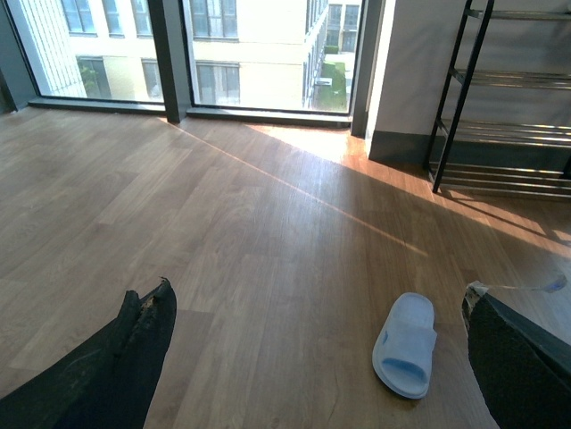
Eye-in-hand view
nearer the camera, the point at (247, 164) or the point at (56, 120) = the point at (247, 164)
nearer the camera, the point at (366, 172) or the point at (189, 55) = the point at (366, 172)
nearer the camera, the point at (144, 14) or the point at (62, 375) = the point at (62, 375)
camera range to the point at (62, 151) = 1.4 m
